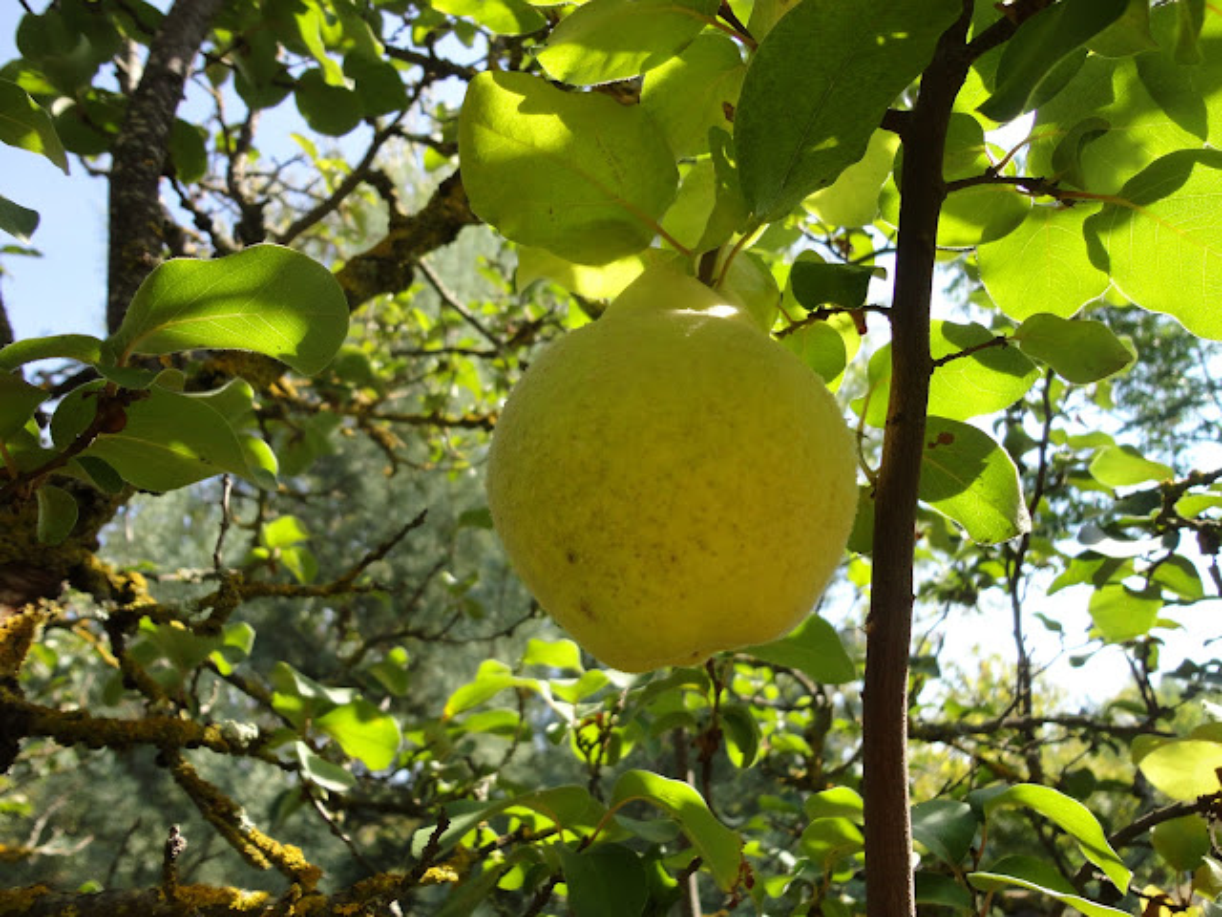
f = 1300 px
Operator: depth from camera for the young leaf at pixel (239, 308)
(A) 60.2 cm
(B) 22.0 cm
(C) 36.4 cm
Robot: C
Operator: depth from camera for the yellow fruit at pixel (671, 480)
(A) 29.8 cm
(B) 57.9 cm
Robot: A
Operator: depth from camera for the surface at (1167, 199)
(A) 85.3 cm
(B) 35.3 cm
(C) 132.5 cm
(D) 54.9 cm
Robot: B
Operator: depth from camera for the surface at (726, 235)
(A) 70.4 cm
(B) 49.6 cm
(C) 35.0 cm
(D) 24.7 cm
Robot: C
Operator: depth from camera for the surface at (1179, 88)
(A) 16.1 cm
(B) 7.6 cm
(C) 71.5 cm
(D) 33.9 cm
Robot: D
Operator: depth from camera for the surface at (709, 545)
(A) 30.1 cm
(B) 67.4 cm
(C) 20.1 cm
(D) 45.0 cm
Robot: A
